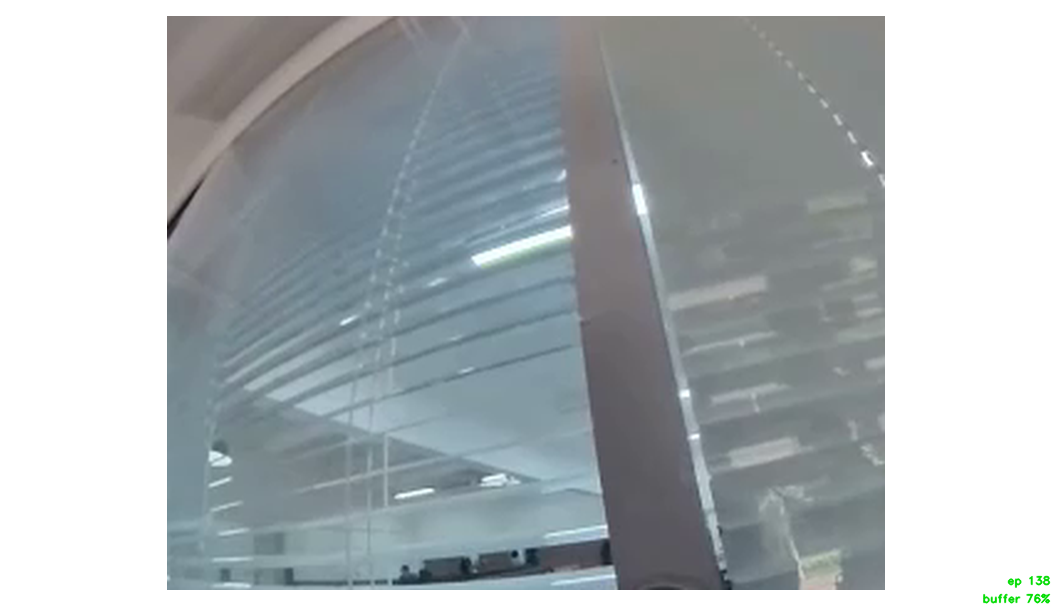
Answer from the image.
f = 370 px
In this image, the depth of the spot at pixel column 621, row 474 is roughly 104 mm.
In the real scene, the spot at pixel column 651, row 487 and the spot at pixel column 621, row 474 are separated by 11 mm, point to point.
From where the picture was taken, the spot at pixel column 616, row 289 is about 143 mm away.
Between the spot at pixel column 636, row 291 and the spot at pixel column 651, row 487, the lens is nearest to the spot at pixel column 651, row 487.
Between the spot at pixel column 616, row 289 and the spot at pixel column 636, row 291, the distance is 8 mm.
